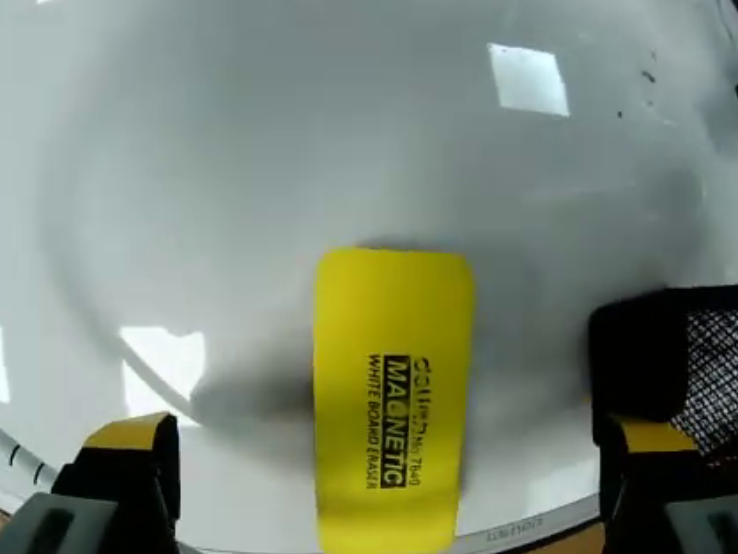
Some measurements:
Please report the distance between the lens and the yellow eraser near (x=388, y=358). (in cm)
11.2
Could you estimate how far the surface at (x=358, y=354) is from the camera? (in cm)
11.1
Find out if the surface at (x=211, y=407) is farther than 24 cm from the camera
no
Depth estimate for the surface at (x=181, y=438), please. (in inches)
5.0
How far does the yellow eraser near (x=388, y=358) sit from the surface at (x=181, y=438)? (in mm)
93
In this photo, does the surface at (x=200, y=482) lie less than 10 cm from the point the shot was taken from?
no
